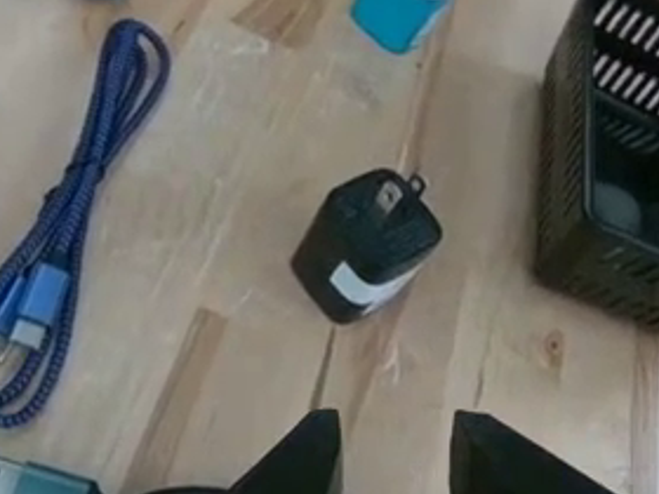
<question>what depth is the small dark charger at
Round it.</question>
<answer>23 cm.</answer>
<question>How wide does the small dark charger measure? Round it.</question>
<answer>5 cm.</answer>
